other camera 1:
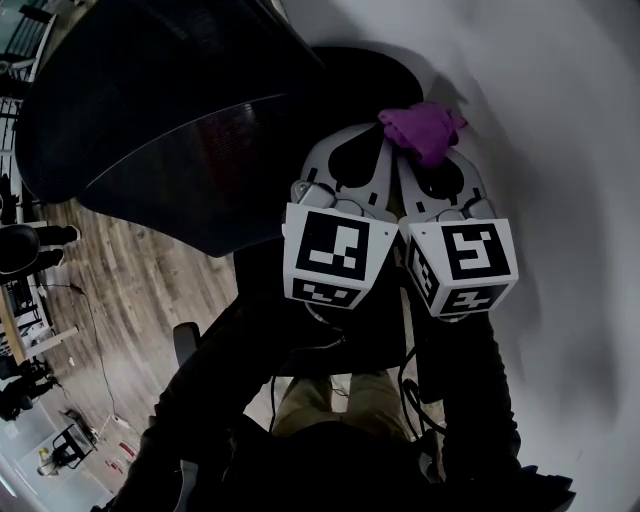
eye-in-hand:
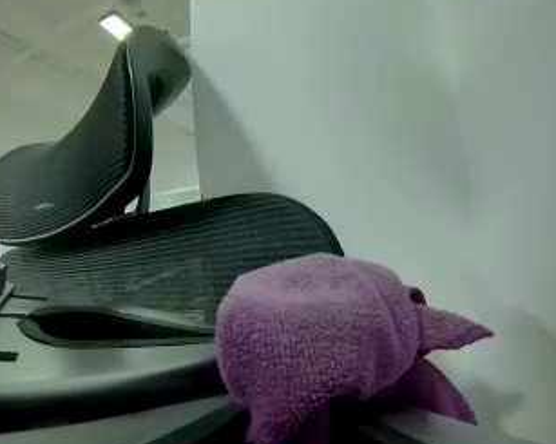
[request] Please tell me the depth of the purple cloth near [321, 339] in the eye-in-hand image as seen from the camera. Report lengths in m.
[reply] I'd estimate 0.077 meters.
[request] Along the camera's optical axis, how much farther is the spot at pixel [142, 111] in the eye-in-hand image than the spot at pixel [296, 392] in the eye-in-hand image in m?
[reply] Depth difference is 0.073 meters.
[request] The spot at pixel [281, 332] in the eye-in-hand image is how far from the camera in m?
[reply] Close to 0.078 meters.
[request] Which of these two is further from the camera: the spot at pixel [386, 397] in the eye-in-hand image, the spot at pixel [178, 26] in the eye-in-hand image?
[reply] Looks like the spot at pixel [178, 26] in the eye-in-hand image.
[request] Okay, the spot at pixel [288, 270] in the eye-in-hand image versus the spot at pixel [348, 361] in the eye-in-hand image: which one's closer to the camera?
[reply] It looks like the spot at pixel [348, 361] in the eye-in-hand image is nearer.
